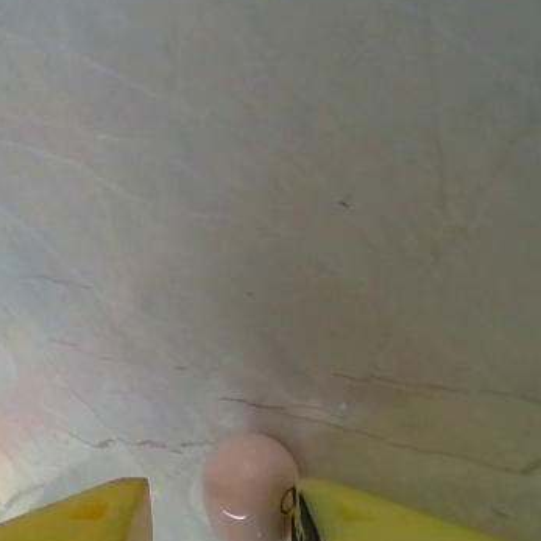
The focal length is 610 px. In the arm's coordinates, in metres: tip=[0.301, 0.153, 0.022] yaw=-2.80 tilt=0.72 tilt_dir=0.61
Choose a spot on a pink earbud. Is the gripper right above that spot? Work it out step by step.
Pink earbud: at (245, 493)
Spot straight below the gripper: (229, 501)
Offset right in the image ≈ 0.002 m
Offset up in the image ≈ 0.002 m
Image right, in the arm's axes = (cos(yaw), sin(yaw)) = (cos(-2.80), sin(-2.80)) = (-0.942, -0.335)
Image up, in the arm's axes = (-sin(yaw), cos(yaw)) = (0.335, -0.942)
Move = offset right · image right + offset up · image up = 0.002 · (-0.942, -0.335) + 0.002 · (0.335, -0.942) = (-0.001, -0.003) m
New position = tip + move = (0.301, 0.153) + (-0.001, -0.003) = (0.300, 0.150) m
Distance to move = √((-0.001)² + (-0.003)²) = 0.003 m
Lined up (within 0.02 m)? 0.003 < 0.02, so yes
